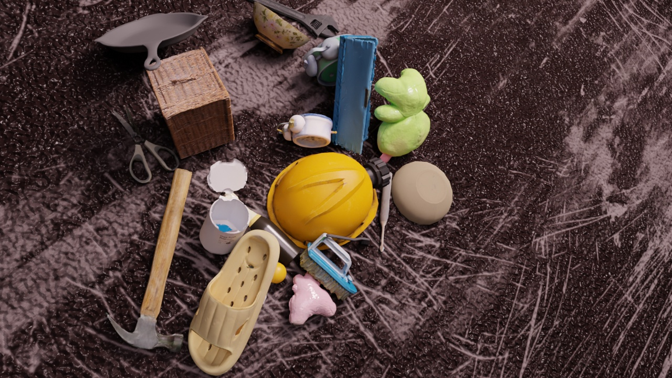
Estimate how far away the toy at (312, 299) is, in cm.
92.8
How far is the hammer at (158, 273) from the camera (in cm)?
87.2
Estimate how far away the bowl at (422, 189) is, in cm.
110.4
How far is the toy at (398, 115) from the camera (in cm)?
108.0
